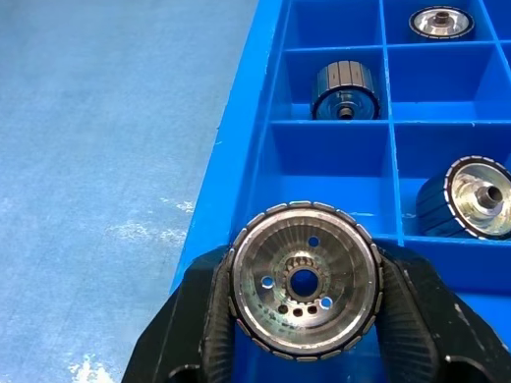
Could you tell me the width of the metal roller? approximately 36 millimeters
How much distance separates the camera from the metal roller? approximately 98 millimeters
